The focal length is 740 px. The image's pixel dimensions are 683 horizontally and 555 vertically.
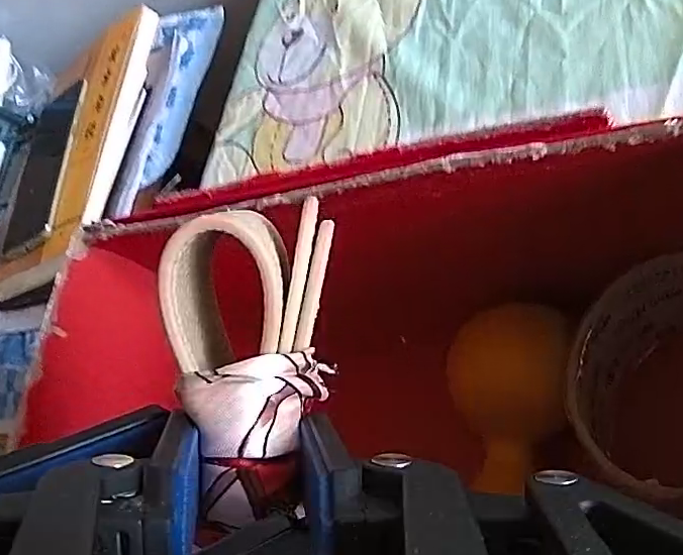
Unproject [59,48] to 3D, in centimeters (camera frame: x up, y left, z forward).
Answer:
(28.3, 34.5, 85.7)

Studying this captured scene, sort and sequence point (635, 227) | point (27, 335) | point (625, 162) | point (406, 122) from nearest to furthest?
point (625, 162), point (635, 227), point (406, 122), point (27, 335)

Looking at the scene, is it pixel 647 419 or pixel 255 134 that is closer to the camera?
pixel 647 419

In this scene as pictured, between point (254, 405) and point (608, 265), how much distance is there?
0.166 m

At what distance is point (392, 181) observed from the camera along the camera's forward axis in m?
0.231

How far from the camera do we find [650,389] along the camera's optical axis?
27.6 cm

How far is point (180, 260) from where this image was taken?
0.133m

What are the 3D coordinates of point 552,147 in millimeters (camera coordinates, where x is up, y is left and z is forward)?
(35, -58, 200)

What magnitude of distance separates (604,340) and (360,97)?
25.7 cm

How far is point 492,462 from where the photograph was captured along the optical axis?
0.268m

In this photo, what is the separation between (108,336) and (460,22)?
0.894 ft

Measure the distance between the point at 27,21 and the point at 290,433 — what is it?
0.843m

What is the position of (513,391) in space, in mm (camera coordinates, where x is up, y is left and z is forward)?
(-40, -62, 264)

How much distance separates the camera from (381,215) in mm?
253

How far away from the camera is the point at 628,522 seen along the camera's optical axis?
8.2 centimetres

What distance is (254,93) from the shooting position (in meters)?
0.527

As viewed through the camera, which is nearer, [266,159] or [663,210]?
[663,210]

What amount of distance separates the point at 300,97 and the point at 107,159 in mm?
175

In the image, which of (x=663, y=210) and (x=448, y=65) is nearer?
(x=663, y=210)

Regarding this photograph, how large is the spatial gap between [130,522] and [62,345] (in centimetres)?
24.1

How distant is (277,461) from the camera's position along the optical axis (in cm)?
12.9

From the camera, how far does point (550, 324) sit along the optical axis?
0.262m

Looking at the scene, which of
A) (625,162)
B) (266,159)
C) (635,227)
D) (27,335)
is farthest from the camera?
(27,335)
